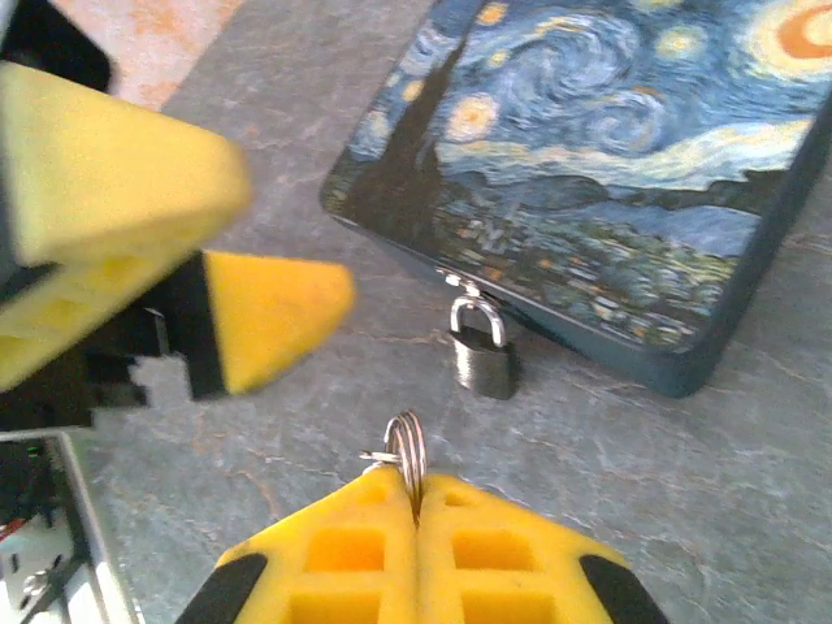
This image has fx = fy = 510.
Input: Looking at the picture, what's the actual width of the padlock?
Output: About 2.6cm.
